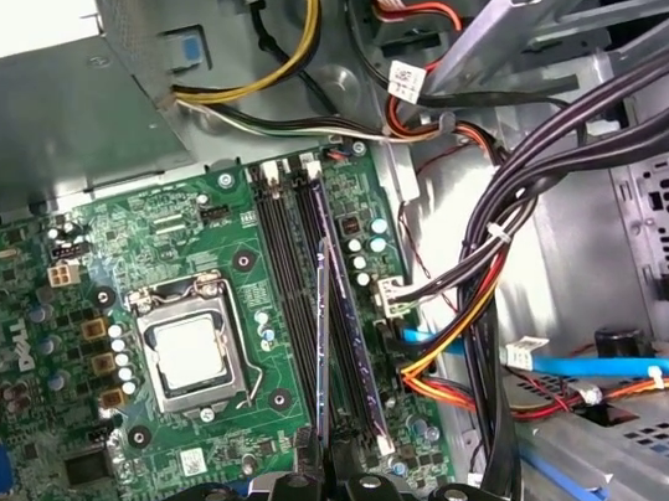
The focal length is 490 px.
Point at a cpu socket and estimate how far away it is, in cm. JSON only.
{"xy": [188, 318], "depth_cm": 25.2}
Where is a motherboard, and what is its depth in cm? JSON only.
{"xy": [127, 355], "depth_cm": 25.2}
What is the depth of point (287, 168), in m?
0.255
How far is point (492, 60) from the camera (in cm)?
17.8
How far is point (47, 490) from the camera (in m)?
0.252
